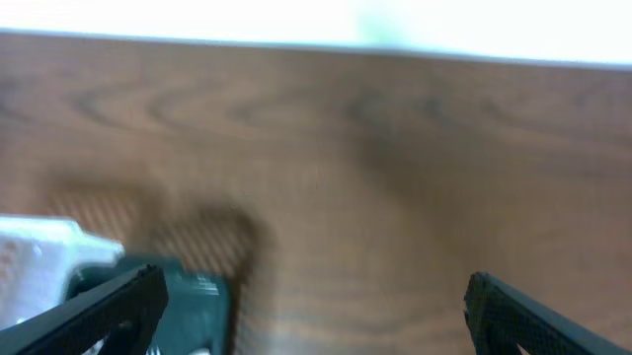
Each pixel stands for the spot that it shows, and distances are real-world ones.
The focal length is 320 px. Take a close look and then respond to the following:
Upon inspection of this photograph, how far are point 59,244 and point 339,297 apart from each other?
30.1cm

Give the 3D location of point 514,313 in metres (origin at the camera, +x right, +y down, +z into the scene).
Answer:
(0.047, 0.032, 0.073)

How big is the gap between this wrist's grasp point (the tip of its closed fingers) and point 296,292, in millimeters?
247

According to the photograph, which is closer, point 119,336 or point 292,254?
point 119,336

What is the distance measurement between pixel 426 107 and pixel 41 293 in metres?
0.464

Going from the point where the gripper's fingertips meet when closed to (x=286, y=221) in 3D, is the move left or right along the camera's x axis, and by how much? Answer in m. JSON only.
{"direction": "left", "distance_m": 0.028}

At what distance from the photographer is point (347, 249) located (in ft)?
1.112

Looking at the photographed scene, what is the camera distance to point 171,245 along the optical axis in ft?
1.114

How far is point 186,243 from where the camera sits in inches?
13.40

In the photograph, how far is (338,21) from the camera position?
14.26 inches

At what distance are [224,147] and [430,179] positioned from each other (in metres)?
0.239

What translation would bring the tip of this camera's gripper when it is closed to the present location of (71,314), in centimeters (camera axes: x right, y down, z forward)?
(-5.0, -0.6, -2.9)

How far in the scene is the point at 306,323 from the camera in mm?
317

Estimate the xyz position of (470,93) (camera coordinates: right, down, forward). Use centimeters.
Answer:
(19.6, -10.3, 39.6)

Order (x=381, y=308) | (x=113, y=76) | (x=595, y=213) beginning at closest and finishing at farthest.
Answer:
(x=381, y=308) → (x=595, y=213) → (x=113, y=76)

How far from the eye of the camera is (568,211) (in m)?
0.352

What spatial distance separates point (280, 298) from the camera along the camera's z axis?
32.4cm

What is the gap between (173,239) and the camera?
0.341m

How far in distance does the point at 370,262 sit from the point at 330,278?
4.5 cm

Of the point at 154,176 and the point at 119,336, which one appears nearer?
the point at 119,336

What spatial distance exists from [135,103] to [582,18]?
1.671ft

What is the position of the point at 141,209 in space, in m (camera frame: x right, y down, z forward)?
(-0.189, 0.037, 0.351)

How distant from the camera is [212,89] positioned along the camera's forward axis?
1.299 feet

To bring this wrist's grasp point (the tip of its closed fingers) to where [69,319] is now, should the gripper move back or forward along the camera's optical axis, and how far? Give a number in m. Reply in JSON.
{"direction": "back", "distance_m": 0.032}

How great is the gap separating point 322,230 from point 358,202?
0.166 feet

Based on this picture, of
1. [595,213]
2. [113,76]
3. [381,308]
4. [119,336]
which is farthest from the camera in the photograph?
[113,76]

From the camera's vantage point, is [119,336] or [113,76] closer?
[119,336]
